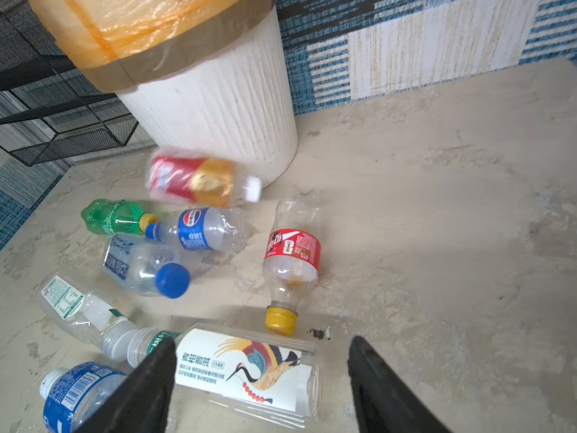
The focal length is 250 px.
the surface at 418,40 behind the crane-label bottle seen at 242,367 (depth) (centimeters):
22.6
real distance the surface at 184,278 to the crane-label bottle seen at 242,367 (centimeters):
14.3
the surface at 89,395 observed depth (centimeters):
21.8
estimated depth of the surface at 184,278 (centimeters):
30.1
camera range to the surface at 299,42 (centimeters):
44.0
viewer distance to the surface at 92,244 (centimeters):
44.1
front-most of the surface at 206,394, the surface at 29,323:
surface at 206,394
